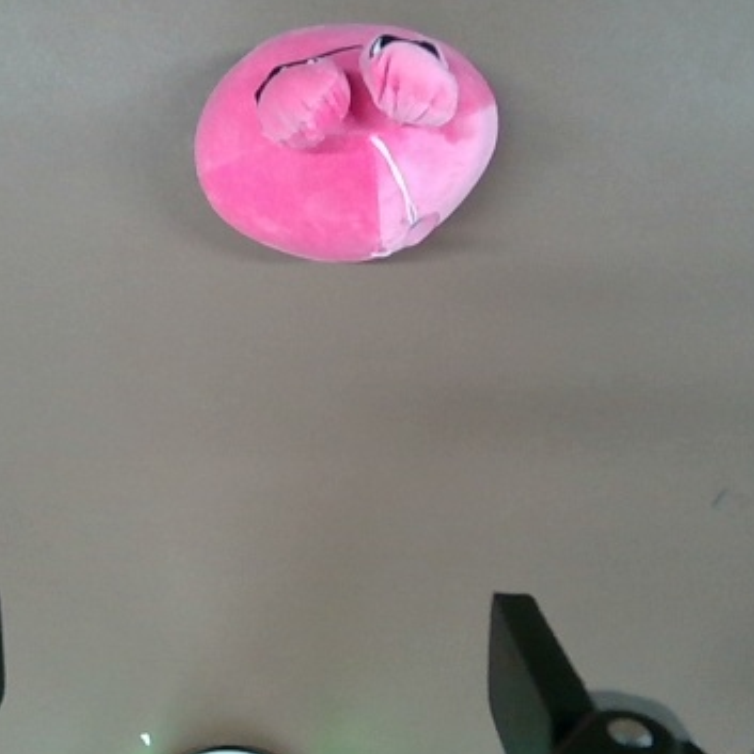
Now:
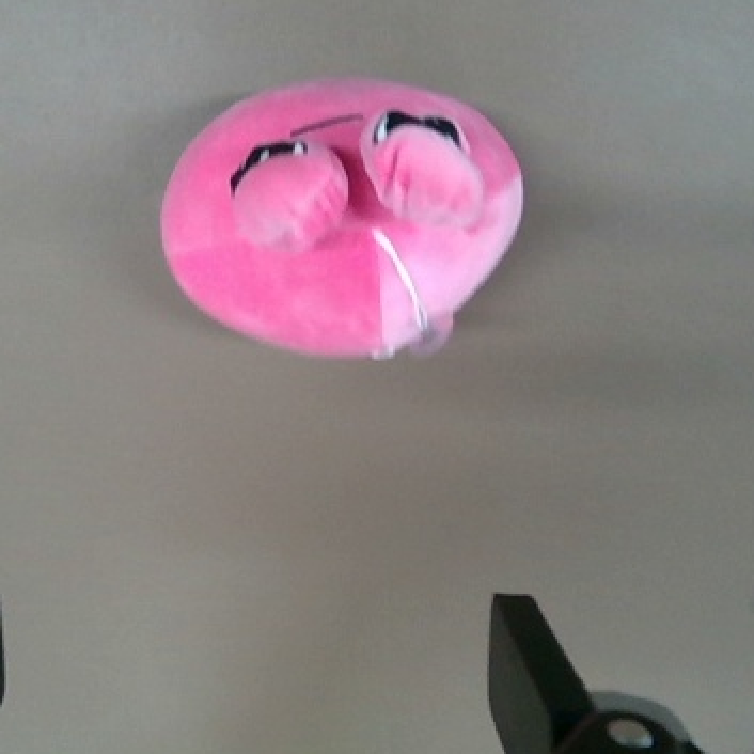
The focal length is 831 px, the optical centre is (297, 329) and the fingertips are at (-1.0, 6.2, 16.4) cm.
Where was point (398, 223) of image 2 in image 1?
[391, 126]
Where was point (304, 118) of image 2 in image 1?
[314, 49]
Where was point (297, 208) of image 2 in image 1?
[310, 103]
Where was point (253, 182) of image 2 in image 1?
[274, 87]
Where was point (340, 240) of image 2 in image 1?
[345, 144]
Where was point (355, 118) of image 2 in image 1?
[356, 47]
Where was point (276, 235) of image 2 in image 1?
[293, 131]
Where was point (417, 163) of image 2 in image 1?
[404, 68]
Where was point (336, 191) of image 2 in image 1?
[341, 93]
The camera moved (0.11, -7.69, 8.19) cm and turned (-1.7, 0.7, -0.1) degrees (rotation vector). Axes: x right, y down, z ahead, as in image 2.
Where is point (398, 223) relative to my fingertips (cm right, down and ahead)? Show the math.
In image 1: (391, 126)
Lens distortion: small
With the camera's turn undone = (391, 126) rotated by (1.7, -0.7, 0.1) degrees = (382, 100)
Disparity in y = 100 − 223 = -123 px
Pixels from centre = 100 − 329 = -229 px
Depth = (focal length × move down − pixels from centre × move ahead) / disparity = (831 × (-7.69) − (-229) × 8.19) / (-123) = (-6390.39 − (-1875.51)) / (-123) = -4514.88 / (-123) = 36.7 cm
Right of the camera = (x − centre x) × depth / focal length = (398 − 297) × 36.7 / 831 = 4.5 cm
Down from the camera = (y − centre y) × depth / focal length = (223 − 329) × 36.7 / 831 = -4.7 cm
From the fingertips = (right, down, depth) − fingertips = (4.5, -4.7, 36.7) − (-1.0, 6.2, 16.4) = (5.5, -10.9, 20.3) cm
Between the fingers? no
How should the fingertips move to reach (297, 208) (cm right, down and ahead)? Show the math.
In image 1: (310, 103)
Lens distortion: small
With the camera's turn undone = (310, 103) rotated by (1.7, -0.7, 0.1) degrees = (300, 76)
Disparity in y = 76 − 208 = -132 px
Pixels from centre = 76 − 329 = -253 px
Depth = (focal length × move down − pixels from centre × move ahead) / disparity = (831 × (-7.69) − (-253) × 8.19) / (-132) = (-6390.39 − (-2072.07)) / (-132) = -4318.32 / (-132) = 32.7 cm
Right of the camera = (x − centre x) × depth / focal length = (297 − 297) × 32.7 / 831 = 0.0 cm
Down from the camera = (y − centre y) × depth / focal length = (208 − 329) × 32.7 / 831 = -4.8 cm
From the fingertips = (right, down, depth) − fingertips = (0.0, -4.8, 32.7) − (-1.0, 6.2, 16.4) = (1.0, -11.0, 16.3) cm
Between the fingers? no
